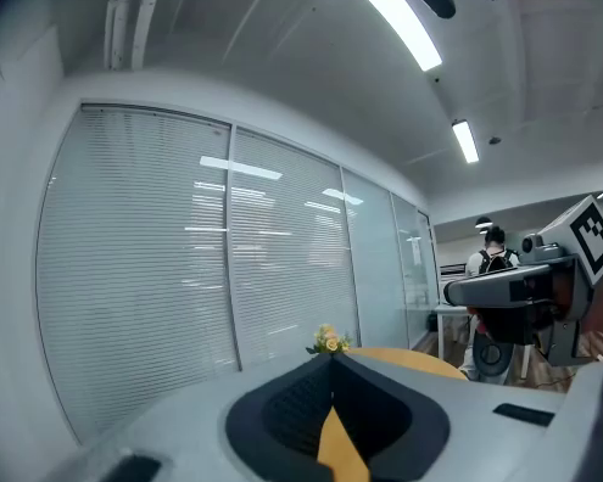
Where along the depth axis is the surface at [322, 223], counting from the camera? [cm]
Approximately 153.9 cm.
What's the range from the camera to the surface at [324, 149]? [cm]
The depth is 175.2 cm.
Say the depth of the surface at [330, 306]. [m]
The depth is 1.404 m.
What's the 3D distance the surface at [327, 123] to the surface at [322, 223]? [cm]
approx 120.4 cm
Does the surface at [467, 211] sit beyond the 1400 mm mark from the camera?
yes
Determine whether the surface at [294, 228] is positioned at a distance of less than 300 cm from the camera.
yes
